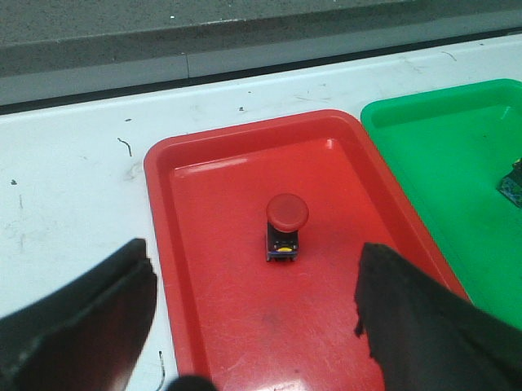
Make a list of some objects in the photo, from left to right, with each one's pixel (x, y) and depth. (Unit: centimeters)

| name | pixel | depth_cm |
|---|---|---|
| black plastic part | [90, 334] | 7.7 |
| red tray | [241, 321] | 37.0 |
| black plastic part | [280, 246] | 37.7 |
| red mushroom button | [287, 213] | 35.5 |
| black plastic part | [422, 336] | 8.2 |
| green tray | [449, 150] | 51.0 |

